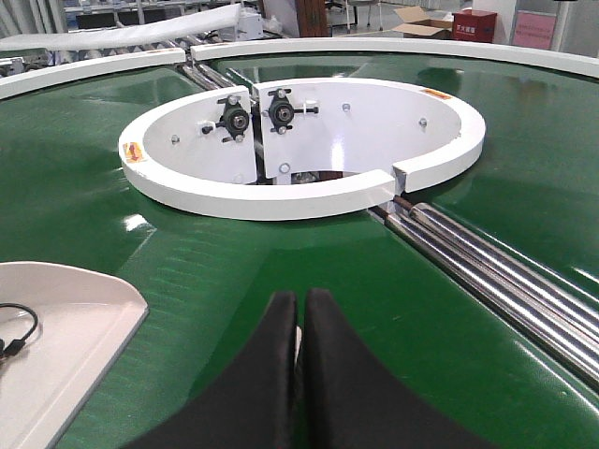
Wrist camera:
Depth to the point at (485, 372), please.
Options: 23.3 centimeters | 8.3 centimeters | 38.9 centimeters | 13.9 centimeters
38.9 centimeters
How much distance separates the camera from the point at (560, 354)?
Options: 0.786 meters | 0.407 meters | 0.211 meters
0.407 meters
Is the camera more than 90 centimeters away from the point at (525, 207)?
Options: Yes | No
No
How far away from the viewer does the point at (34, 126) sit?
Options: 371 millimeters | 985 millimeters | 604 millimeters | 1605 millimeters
985 millimeters
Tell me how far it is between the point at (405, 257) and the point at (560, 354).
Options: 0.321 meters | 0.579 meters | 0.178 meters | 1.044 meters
0.178 meters
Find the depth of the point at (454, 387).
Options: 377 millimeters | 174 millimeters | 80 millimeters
377 millimeters
